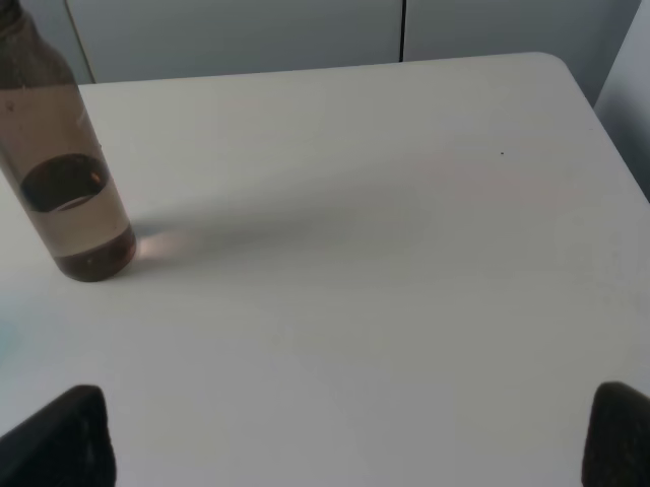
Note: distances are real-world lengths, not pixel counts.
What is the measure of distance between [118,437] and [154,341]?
0.238ft

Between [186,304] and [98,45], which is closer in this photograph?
[186,304]

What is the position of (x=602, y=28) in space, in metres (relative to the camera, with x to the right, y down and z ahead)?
(0.322, -0.253, 0.730)

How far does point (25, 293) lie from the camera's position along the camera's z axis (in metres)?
0.468

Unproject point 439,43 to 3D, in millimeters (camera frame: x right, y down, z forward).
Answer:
(133, -239, 738)

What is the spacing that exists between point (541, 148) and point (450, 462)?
0.306 m

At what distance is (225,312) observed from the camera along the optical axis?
441 mm

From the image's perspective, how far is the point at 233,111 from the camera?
59.7 cm

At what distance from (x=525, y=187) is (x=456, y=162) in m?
0.062

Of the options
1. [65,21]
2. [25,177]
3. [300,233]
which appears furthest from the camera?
[65,21]

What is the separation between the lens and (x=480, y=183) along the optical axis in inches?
20.48

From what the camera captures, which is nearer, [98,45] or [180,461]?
[180,461]

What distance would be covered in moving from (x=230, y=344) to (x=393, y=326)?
0.369 ft

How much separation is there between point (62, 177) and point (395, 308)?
0.761 ft

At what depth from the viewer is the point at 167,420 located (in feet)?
1.271

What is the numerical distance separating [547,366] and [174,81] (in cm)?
45.2

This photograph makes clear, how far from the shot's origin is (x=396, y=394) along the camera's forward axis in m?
0.390

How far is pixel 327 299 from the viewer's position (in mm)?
444

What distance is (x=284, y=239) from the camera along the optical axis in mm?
487

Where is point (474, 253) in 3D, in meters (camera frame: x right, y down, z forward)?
(0.111, 0.006, 0.468)

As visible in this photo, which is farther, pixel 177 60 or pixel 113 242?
pixel 177 60

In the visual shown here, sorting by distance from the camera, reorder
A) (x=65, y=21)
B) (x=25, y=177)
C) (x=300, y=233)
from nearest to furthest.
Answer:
1. (x=25, y=177)
2. (x=300, y=233)
3. (x=65, y=21)

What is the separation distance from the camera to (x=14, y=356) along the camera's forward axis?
429 millimetres
